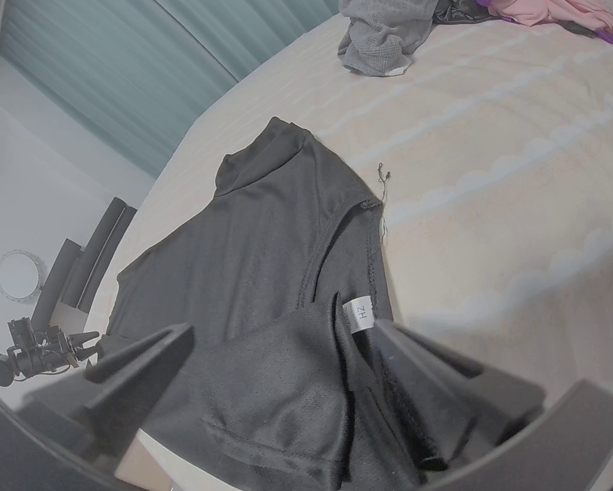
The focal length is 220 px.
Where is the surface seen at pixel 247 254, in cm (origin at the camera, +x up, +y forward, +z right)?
(-1.0, 22.2, -6.1)

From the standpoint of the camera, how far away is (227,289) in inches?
8.42

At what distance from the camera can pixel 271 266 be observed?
194mm

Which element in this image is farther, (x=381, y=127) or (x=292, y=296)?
(x=381, y=127)

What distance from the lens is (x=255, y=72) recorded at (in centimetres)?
87.5

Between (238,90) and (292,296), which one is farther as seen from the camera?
(238,90)

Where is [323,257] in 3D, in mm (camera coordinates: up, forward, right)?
(-9, 163, 12)

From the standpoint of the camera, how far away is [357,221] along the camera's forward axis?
0.162 m

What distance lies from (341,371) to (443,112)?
0.729ft

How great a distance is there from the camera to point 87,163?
1.450 metres

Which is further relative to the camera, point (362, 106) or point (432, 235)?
point (362, 106)

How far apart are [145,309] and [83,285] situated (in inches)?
80.60

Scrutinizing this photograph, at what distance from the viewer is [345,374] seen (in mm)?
110

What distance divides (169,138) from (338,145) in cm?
221.9

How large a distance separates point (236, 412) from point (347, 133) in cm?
27.8

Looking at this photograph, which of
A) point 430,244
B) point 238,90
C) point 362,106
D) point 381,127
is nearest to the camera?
point 430,244

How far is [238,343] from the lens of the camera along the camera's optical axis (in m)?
0.165

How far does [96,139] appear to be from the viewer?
151.0 cm

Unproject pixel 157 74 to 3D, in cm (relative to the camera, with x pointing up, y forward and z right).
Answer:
(133.5, 114.2, -115.0)

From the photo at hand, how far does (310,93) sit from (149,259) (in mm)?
463

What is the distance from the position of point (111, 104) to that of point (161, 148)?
2.296ft

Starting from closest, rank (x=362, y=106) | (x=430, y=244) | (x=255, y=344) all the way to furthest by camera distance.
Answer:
(x=430, y=244) < (x=255, y=344) < (x=362, y=106)

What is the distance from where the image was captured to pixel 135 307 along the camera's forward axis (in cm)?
33.4
